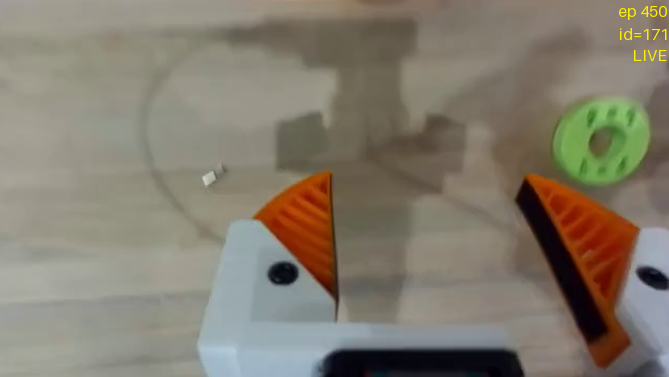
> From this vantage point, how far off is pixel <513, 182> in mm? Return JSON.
{"estimate_mm": 396}
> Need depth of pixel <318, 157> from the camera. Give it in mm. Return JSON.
{"estimate_mm": 383}
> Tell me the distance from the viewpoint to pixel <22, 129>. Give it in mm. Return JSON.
{"estimate_mm": 363}
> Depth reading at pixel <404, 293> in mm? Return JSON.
{"estimate_mm": 419}
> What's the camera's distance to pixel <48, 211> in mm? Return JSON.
{"estimate_mm": 381}
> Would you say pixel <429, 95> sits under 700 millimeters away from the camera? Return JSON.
{"estimate": true}
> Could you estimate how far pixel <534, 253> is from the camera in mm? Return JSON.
{"estimate_mm": 412}
